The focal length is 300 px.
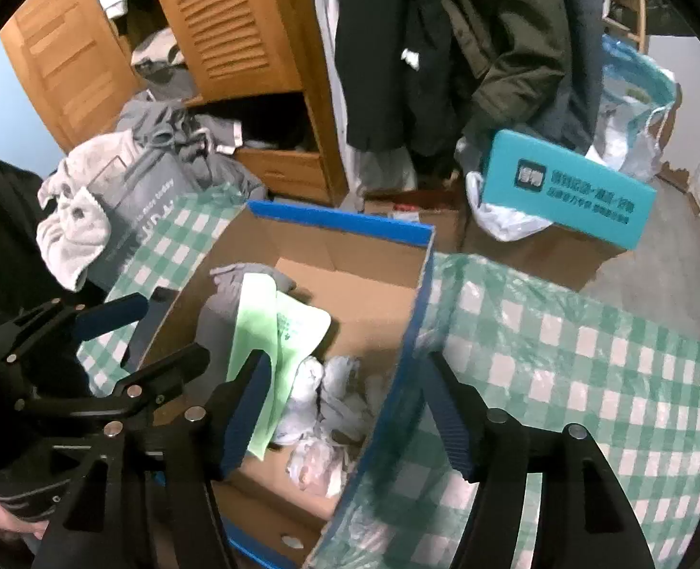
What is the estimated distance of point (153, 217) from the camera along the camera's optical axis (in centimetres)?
52.4

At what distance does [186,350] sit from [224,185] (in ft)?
2.08

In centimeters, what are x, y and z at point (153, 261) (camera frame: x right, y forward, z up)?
(-36.7, 46.5, 4.3)

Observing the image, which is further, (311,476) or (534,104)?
(534,104)

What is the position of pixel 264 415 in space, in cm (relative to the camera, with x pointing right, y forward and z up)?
(-7.7, 24.0, -11.8)

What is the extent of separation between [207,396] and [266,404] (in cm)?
7.3

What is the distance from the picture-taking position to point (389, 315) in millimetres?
338

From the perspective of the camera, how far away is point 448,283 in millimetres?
336

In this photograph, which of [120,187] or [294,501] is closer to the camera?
[294,501]

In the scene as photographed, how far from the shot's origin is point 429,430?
258 millimetres

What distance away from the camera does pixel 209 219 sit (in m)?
0.49

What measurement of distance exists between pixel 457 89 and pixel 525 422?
1.873 ft

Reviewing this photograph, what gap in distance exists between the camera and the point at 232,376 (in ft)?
0.85

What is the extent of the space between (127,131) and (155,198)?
0.29m

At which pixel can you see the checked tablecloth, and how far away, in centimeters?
(573, 356), 27.2 centimeters

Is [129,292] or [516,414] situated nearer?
[516,414]

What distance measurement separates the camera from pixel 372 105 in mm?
471

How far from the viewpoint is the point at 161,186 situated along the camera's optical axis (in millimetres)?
520
